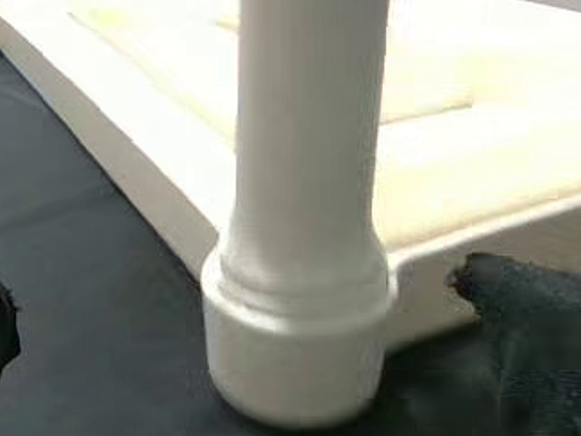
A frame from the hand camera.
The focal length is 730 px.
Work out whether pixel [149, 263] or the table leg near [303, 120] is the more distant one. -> Pixel [149, 263] is further.
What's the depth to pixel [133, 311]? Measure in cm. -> 26.5 cm, roughly.
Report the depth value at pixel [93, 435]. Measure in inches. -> Maybe 8.3 in.
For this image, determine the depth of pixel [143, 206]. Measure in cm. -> It's 31.5 cm away.
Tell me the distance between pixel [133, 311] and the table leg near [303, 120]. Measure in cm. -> Straight line: 12.6 cm.
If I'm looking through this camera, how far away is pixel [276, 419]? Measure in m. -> The camera is 0.208 m from pixel [276, 419].
